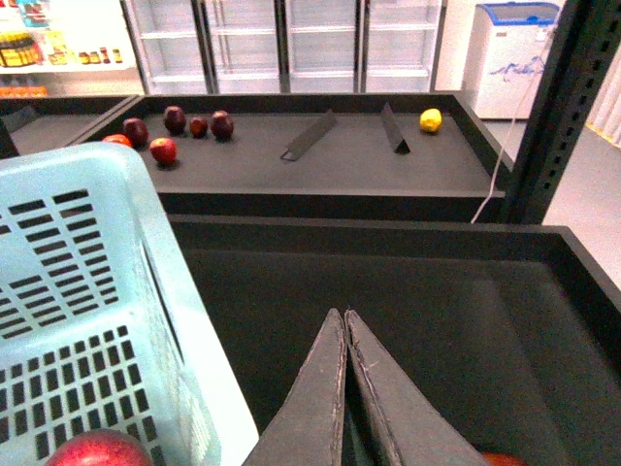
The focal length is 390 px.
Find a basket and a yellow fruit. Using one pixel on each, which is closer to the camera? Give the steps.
Basket: pixel (68, 292), depth ≈ 36.8 cm
Yellow fruit: pixel (432, 118), depth ≈ 128.0 cm
Comparison: 36.8 < 128.0
Closer: basket
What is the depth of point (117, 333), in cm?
39.7
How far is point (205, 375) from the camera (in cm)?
19.5
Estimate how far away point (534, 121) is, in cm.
68.0
